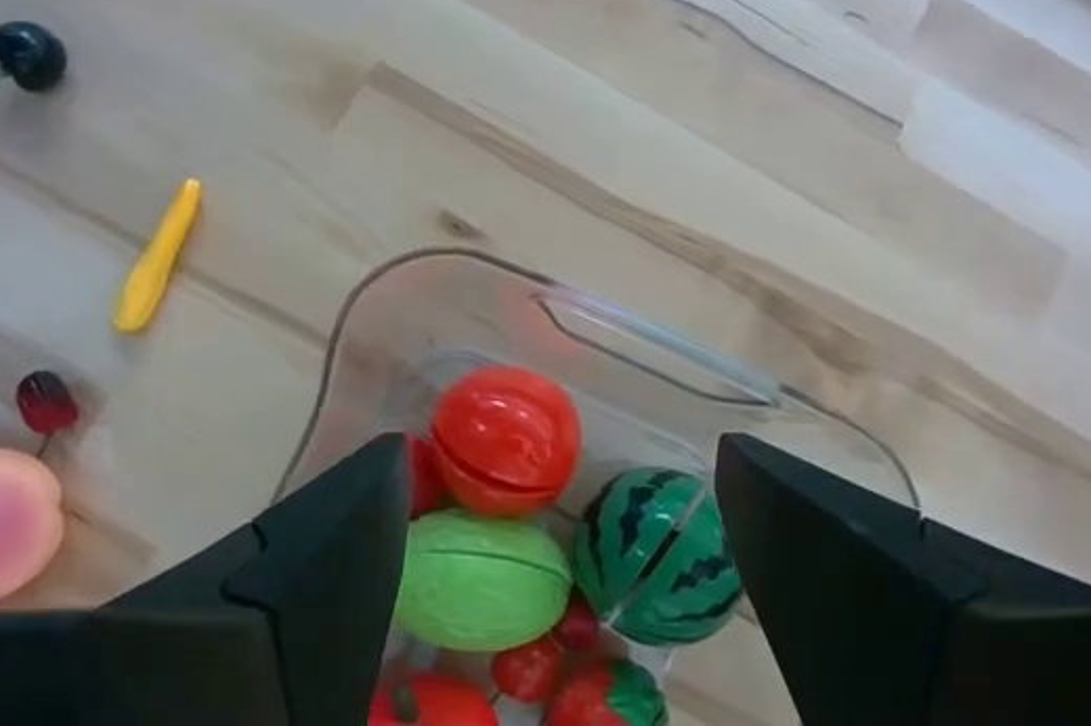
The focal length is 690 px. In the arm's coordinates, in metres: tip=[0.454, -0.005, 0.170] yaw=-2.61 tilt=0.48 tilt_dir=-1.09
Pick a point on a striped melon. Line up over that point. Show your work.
Striped melon: at (657, 578)
Where the gripper would land: (538, 443)
Offset right in the picture: about 0.038 m
Offset up in the picture: about -0.043 m
Picture right, in the arm's axes = (cos(yaw), sin(yaw)) = (cos(-2.61), sin(-2.61)) = (-0.862, -0.507)
Picture up, in the arm's axes = (-sin(yaw), cos(yaw)) = (0.507, -0.862)
Move = offset right * picture right + offset up * picture up = 0.038 * (-0.862, -0.507) + (-0.043) * (0.507, -0.862) = (-0.055, 0.018) m
Target = tip + move = (0.454, -0.005) + (-0.055, 0.018) = (0.399, 0.013) m
Distance to move = sqrt((-0.055)^2 + 0.018^2) = 0.058 m
Already lined up (within 0.02 m)? 0.058 >= 0.02, so no
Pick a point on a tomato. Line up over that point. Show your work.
Tomato: at (504, 420)
Where the gripper would land: (538, 443)
Offset right in the picture: about -0.012 m
Offset up in the picture: about 0.007 m
Picture right, in the arm's axes = (cos(yaw), sin(yaw)) = (cos(-2.61), sin(-2.61)) = (-0.862, -0.507)
Picture up, in the arm's axes = (-sin(yaw), cos(yaw)) = (0.507, -0.862)
Move = offset right * picture right + offset up * picture up = -0.012 * (-0.862, -0.507) + 0.007 * (0.507, -0.862) = (0.014, 0.000) m
Target = tip + move = (0.454, -0.005) + (0.014, 0.000) = (0.468, -0.005) m
Distance to move = sqrt(0.014^2 + 0.000^2) = 0.014 m
Already lined up (within 0.02 m)? 0.014 < 0.02, so yes
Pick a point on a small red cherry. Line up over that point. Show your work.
Small red cherry: at (47, 403)
Where the gripper would land: (538, 443)
Offset right in the picture: about -0.184 m
Offset up in the picture: about 0.012 m
Picture right, in the arm's axes = (cos(yaw), sin(yaw)) = (cos(-2.61), sin(-2.61)) = (-0.862, -0.507)
Picture up, in the arm's axes = (-sin(yaw), cos(yaw)) = (0.507, -0.862)
Move = offset right * picture right + offset up * picture up = -0.184 * (-0.862, -0.507) + 0.012 * (0.507, -0.862) = (0.165, 0.083) m
Target = tip + move = (0.454, -0.005) + (0.165, 0.083) = (0.619, 0.078) m
Distance to move = sqrt(0.165^2 + 0.083^2) = 0.185 m
Already lined up (within 0.02 m)? 0.185 >= 0.02, so no
